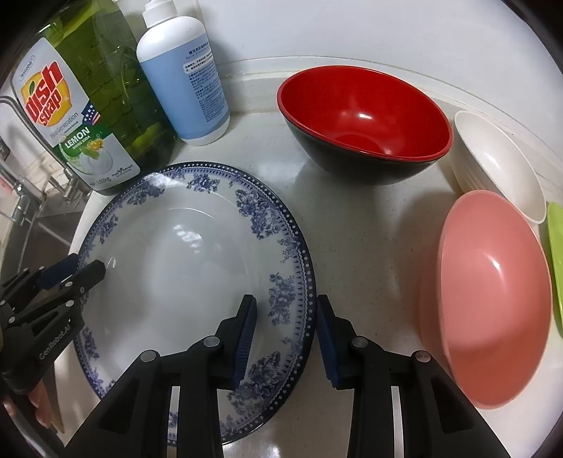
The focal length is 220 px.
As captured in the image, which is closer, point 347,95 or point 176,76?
point 176,76

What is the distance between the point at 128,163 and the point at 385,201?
213 millimetres

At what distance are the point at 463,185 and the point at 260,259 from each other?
6.80 inches

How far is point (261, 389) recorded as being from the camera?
0.093 m

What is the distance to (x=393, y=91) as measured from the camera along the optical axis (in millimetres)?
126

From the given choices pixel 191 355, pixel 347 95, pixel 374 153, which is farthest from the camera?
pixel 347 95

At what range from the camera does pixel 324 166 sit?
0.424 ft

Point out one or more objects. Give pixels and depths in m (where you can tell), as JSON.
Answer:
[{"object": "green plate", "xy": [556, 254]}, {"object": "blue pump bottle", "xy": [183, 78], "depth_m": 0.113}, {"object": "white bowl", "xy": [500, 166]}, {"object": "pink bowl", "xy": [489, 335]}, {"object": "big green dish soap bottle", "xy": [88, 113]}]

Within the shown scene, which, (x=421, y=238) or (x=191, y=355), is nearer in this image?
(x=191, y=355)

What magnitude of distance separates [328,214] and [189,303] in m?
0.110

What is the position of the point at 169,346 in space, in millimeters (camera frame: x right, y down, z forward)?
(-75, 68, 116)

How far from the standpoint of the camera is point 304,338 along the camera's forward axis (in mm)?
103

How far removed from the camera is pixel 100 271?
13.2 centimetres

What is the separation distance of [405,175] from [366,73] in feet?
0.333

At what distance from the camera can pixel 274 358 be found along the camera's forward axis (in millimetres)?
103

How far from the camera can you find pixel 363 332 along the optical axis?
0.113 m

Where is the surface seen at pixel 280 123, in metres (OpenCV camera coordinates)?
(-0.004, -0.116, 0.189)

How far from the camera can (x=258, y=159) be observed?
17.1 centimetres
